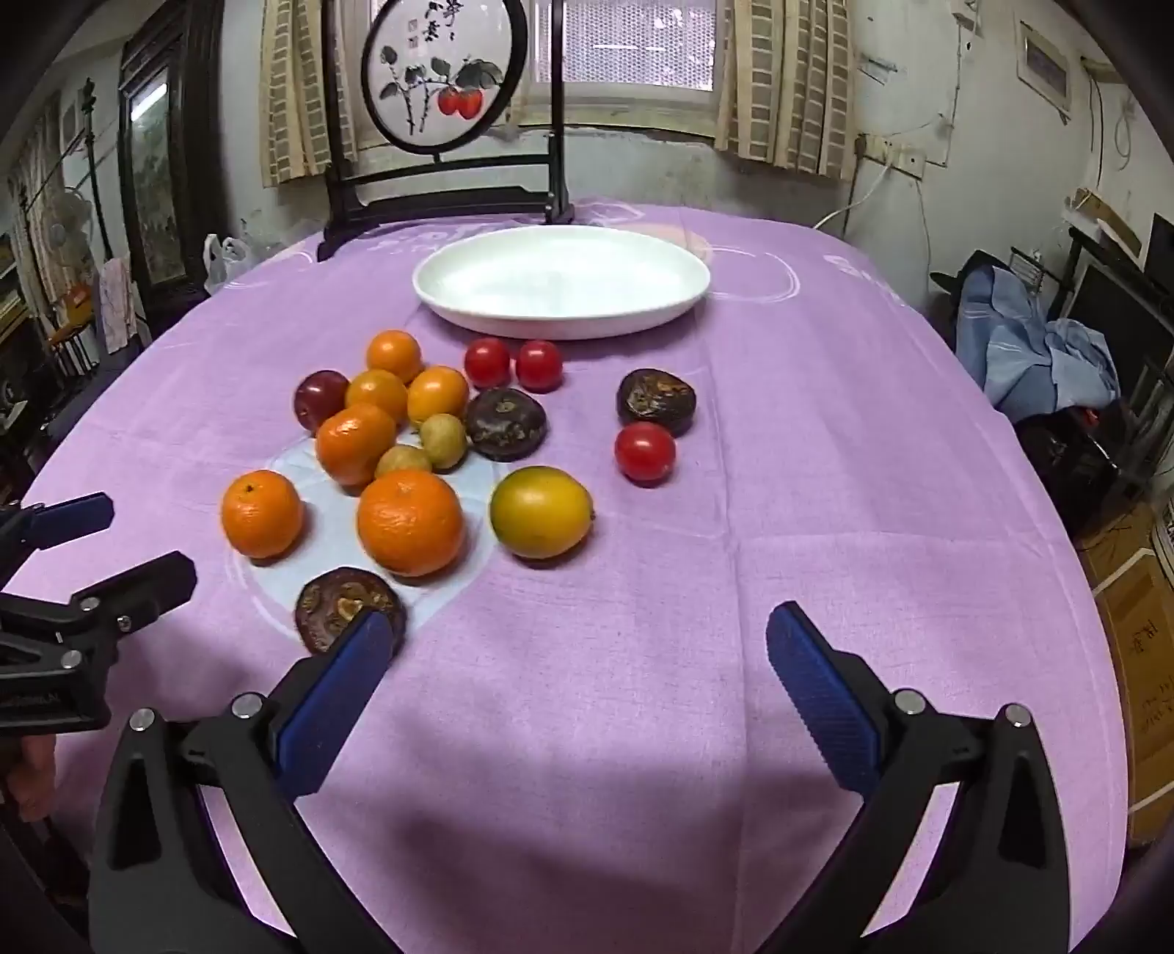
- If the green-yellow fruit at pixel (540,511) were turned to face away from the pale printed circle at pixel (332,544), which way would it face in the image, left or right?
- right
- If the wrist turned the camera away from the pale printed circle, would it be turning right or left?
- right
